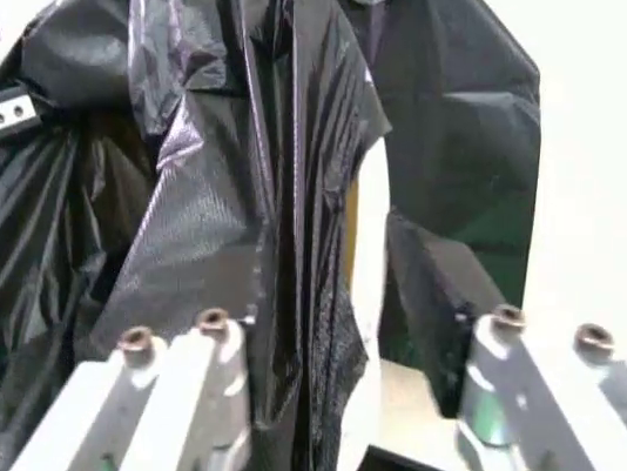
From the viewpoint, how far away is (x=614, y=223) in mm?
364

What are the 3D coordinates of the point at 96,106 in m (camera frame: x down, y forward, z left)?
(-0.062, 0.235, 0.139)

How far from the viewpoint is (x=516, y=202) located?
0.37m

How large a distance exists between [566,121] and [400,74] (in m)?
0.15

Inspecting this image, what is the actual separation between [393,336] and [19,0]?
0.64 metres

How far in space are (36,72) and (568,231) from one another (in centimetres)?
45.1

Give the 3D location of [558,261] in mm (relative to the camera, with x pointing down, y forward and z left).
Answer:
(19, 390, -241)

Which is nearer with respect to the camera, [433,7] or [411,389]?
[433,7]

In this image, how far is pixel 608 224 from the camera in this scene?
36.6 cm

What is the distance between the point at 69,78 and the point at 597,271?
461mm

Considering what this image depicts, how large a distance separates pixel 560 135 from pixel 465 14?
120 mm

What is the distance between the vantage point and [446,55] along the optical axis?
1.162ft

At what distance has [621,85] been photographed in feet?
1.09

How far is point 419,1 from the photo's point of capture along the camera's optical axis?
0.35m

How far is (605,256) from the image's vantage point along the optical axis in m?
0.38

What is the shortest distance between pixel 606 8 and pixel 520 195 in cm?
12.6

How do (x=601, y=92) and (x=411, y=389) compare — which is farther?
(x=411, y=389)

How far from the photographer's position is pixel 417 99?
373 mm

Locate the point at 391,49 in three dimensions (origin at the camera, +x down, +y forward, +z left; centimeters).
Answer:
(-13.2, 36.8, -7.3)

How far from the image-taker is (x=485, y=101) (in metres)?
0.35
